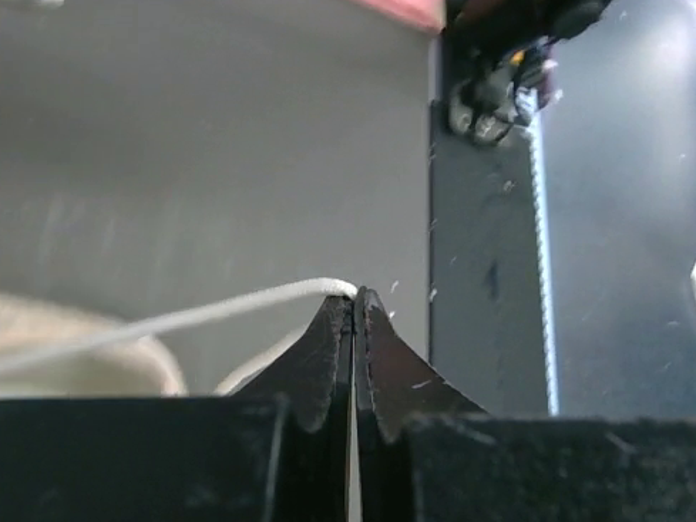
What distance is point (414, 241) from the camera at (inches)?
Estimated at 15.3 in.

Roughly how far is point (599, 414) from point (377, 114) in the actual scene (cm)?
It's about 30.4 cm.

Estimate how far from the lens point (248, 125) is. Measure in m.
Roughly 0.331 m.

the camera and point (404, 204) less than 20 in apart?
yes

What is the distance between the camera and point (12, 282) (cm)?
Looks like 24.7 cm.

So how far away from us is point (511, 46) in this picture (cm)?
Estimated at 42.2 cm.

